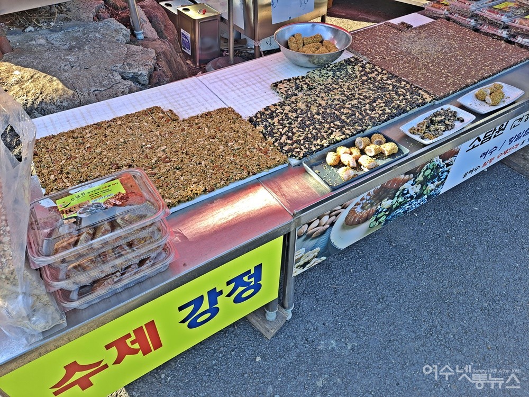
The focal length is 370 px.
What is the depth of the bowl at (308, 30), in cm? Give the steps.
Edges: (273, 38), (352, 38)
Physical size ~ 33.8 cm
Apparent size = 352 - 273 = 79 px
Distance = focal length * physical size / apparent size = 370 * 33.8 / 79 = 158.3 cm
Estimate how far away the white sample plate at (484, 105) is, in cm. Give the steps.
Edges: (457, 101), (524, 91)
Physical size ~ 25.9 cm
Apparent size = sqrt((524 - 457)**2 + (101 - 91)**2) = 68 px
Distance = focal length * physical size / apparent size = 370 * 25.9 / 68 = 140.9 cm
